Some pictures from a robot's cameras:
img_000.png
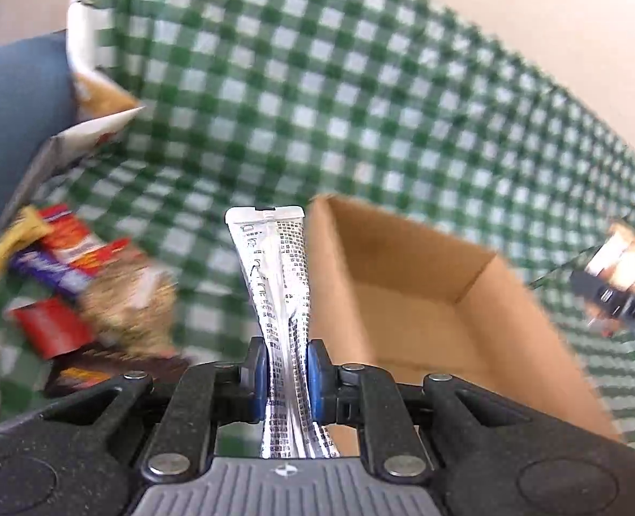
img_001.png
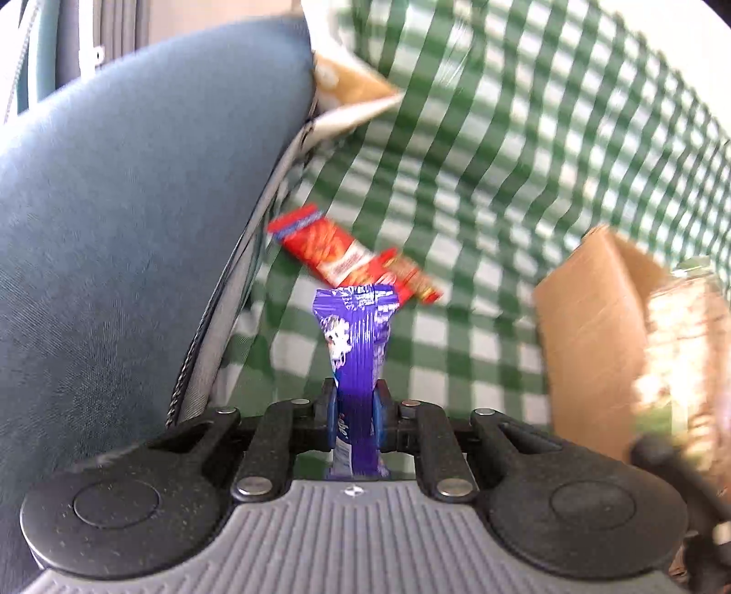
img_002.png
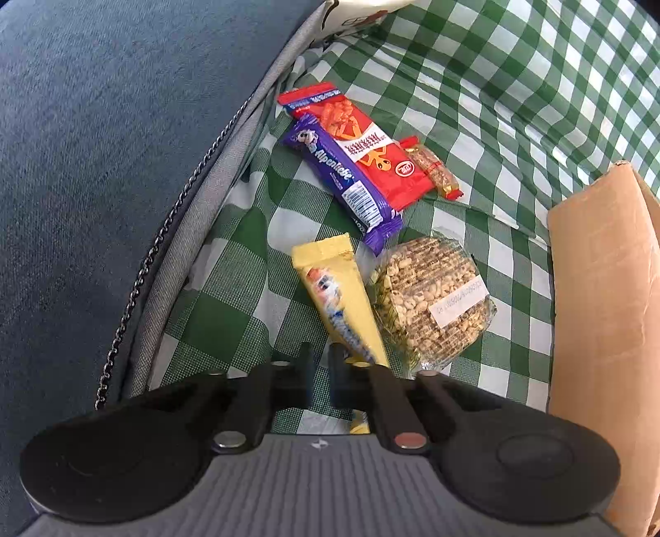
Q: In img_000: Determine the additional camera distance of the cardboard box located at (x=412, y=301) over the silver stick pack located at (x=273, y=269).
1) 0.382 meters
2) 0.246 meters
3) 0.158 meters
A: 1) 0.382 meters
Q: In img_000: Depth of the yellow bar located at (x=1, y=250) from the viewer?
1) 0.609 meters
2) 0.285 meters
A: 2) 0.285 meters
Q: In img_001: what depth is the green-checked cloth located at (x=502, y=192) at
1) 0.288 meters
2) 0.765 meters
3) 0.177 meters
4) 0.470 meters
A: 4) 0.470 meters
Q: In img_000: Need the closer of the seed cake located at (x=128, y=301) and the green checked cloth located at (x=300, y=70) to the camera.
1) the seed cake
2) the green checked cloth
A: 1) the seed cake
